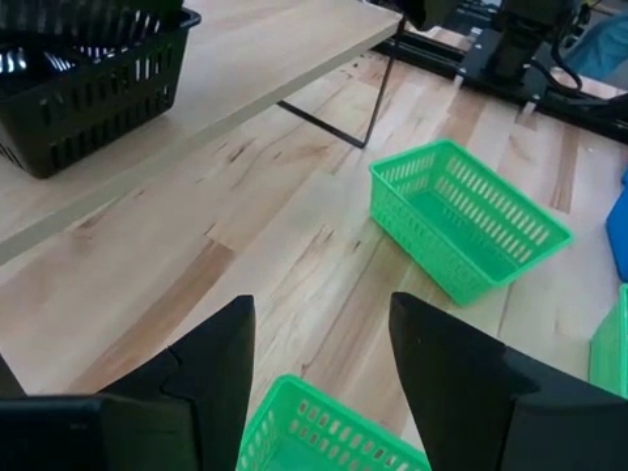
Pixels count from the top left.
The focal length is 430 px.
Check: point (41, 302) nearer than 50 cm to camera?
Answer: yes
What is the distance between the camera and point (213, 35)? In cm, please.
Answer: Its depth is about 31.1 cm.
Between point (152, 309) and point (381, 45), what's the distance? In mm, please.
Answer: Just about 559 mm.
